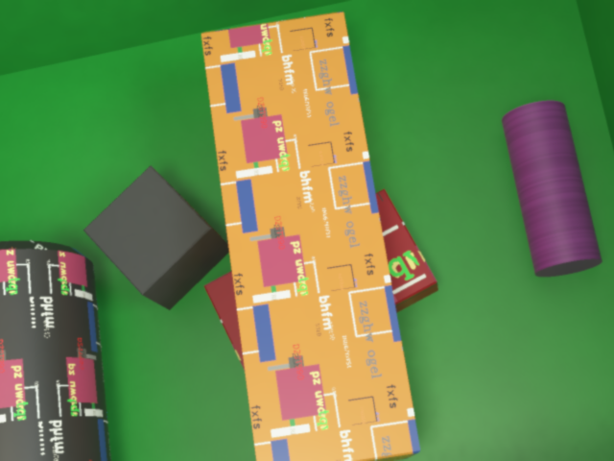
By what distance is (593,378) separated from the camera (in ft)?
1.521

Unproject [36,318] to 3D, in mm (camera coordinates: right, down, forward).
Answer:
(-124, 40, 436)

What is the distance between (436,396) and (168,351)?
14.2 cm

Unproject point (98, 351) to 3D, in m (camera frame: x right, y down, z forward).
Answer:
(-0.102, 0.060, 0.466)

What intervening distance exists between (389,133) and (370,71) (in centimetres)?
3.8

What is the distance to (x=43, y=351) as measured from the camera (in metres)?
0.433

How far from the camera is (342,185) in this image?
0.430m

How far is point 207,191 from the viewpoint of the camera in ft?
1.704

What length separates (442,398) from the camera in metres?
0.473

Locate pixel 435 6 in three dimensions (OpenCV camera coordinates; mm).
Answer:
(71, -124, 525)

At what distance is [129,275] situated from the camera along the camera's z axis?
465 millimetres

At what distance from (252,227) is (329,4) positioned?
17.0 centimetres

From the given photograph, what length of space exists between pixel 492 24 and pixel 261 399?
247 millimetres

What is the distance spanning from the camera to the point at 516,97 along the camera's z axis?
1.657 feet

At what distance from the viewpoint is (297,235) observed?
0.424 meters

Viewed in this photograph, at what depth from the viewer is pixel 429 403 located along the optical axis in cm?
47.3

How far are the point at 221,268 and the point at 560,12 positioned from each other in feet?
0.751
